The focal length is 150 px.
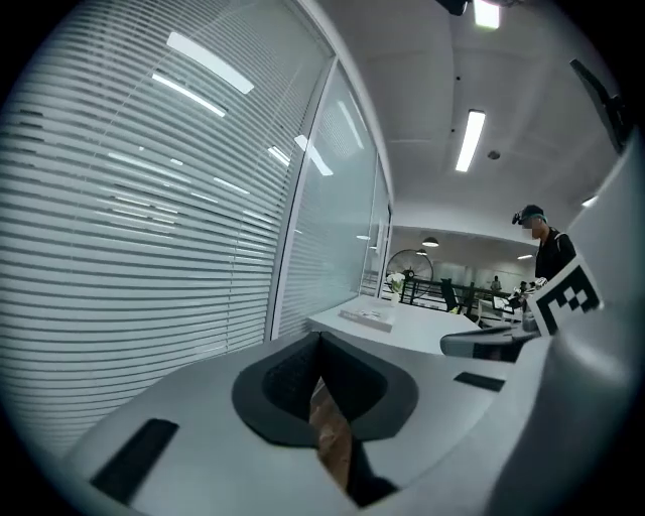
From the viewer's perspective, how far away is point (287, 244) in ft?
1.613

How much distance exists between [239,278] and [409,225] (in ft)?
11.388

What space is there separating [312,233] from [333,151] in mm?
460

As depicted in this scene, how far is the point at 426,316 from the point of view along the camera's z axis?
0.899 meters

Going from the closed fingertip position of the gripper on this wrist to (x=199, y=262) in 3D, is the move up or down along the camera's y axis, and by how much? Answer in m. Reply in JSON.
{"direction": "up", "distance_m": 0.043}

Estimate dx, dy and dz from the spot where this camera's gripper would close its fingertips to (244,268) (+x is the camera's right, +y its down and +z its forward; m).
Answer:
(-0.219, -0.024, 0.284)

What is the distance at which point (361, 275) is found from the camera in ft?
4.541

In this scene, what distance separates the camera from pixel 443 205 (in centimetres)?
256.5

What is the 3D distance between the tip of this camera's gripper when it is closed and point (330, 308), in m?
0.805

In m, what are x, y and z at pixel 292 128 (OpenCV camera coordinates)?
(-0.102, -0.467, 0.446)

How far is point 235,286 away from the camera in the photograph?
14.74 inches

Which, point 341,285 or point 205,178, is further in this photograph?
point 341,285

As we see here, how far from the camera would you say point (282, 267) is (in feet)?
1.599

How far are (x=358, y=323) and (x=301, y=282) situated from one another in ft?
1.106

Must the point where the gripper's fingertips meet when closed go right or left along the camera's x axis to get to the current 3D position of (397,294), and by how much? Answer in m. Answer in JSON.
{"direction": "right", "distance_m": 0.584}

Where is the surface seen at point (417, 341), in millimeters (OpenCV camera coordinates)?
(408, 353, 533)

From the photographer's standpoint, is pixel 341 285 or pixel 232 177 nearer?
pixel 232 177

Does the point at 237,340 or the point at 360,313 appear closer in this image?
the point at 237,340

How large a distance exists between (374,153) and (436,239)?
9.208 ft

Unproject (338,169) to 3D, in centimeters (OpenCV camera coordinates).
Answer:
(9.4, -48.3, 76.2)

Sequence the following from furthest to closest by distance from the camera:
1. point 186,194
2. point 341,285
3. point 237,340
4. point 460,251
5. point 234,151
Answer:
point 460,251
point 341,285
point 237,340
point 234,151
point 186,194

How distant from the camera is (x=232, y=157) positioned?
305 mm

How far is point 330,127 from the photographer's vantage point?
25.05 inches

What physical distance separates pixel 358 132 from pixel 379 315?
1.303 m

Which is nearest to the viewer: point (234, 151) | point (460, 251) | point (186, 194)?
point (186, 194)

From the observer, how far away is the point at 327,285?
81.6cm

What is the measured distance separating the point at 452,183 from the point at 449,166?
20.69 inches
